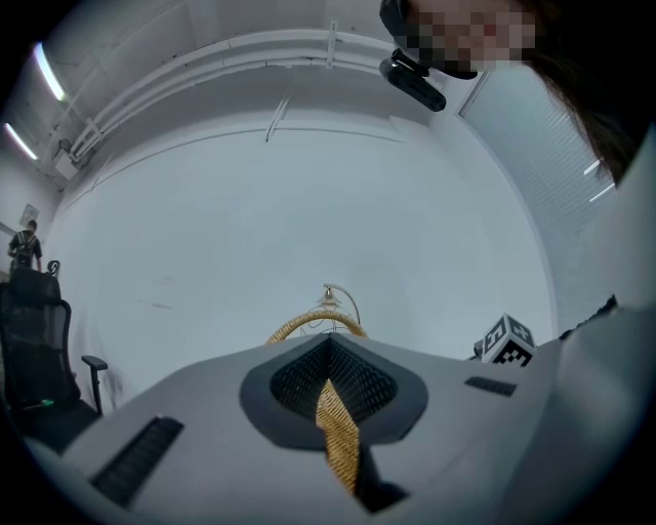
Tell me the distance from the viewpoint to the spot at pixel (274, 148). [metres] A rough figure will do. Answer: ~0.72 metres
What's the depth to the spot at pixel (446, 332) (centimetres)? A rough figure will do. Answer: ~50 centimetres
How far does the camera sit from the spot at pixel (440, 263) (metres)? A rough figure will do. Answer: ~0.59 metres
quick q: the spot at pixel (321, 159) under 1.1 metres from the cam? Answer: yes
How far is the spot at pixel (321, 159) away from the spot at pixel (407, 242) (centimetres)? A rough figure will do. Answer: ~58 centimetres
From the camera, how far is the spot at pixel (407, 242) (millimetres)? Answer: ~603 millimetres
